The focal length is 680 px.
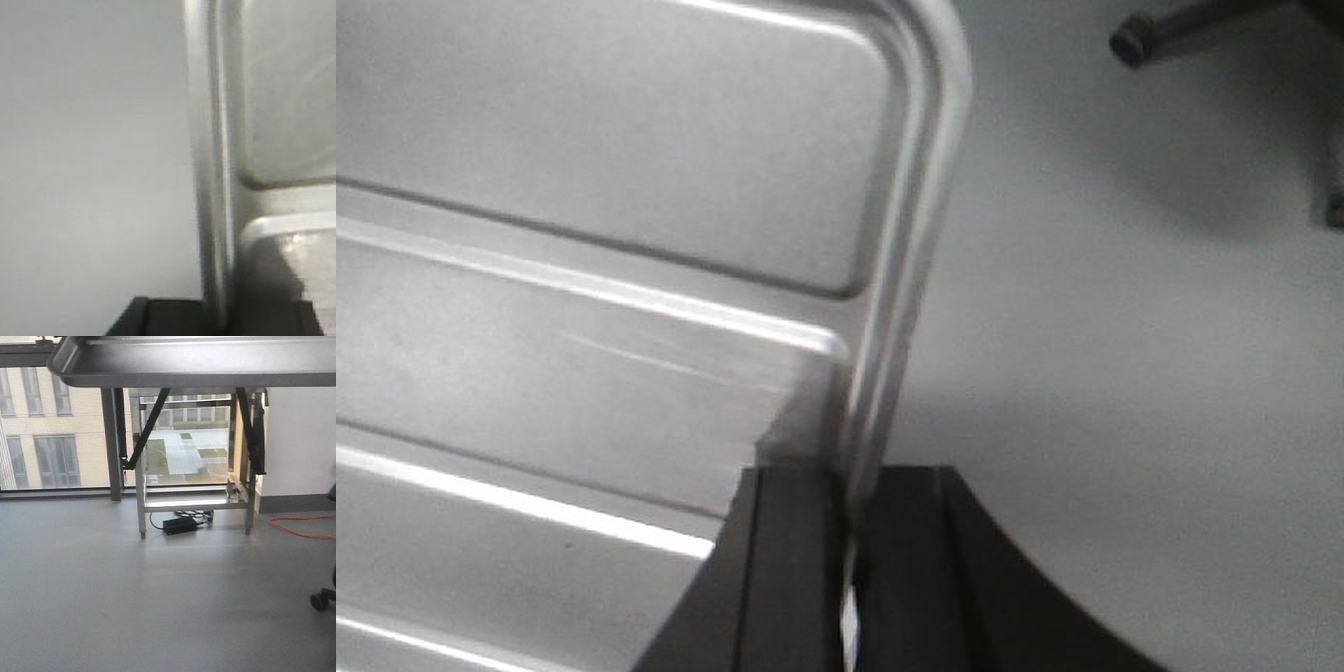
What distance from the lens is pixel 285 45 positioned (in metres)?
0.112

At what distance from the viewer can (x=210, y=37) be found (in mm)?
107

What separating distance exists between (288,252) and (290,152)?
1.8 cm

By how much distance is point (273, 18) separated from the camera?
0.110m

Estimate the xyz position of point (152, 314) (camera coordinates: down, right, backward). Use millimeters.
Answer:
(23, -3, -107)

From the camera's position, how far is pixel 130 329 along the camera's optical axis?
102 millimetres

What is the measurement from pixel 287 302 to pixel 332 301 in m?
0.022

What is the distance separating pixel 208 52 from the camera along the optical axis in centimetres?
10.7

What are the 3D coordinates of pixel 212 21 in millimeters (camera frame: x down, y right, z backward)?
(-23, 7, -106)

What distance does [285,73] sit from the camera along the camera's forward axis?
11.3cm

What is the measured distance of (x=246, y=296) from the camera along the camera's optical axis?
0.370ft

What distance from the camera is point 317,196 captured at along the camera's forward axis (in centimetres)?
12.1

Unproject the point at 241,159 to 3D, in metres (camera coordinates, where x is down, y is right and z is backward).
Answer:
(-0.002, 0.013, -0.118)

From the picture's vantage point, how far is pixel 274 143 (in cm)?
11.8
